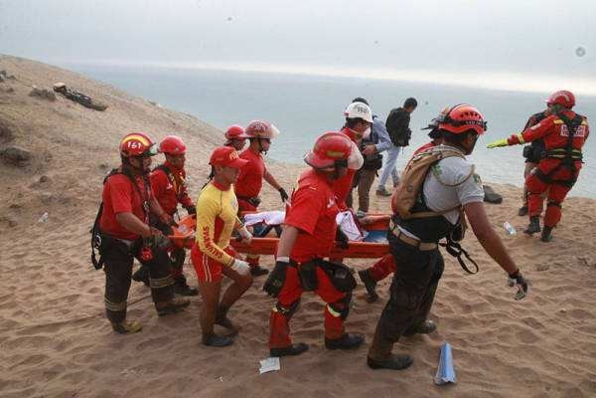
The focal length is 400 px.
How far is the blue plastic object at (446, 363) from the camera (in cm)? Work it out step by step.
Opposite edges: (443, 343), (448, 383)
Real size ≈ 36.6 cm
Size in pixels = √((448 - 443)² + (383 - 343)²) = 40 px
Distance = focal length × real size / size in pixels = 400 × 36.6 / 40 = 366.0 cm
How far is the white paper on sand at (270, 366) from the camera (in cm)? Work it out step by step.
Opposite edges: (258, 366), (280, 362)
Real size ≈ 20.1 cm
Size in pixels = √((280 - 258)² + (366 - 362)²) = 22 px
Distance = focal length × real size / size in pixels = 400 × 20.1 / 22 = 365.5 cm
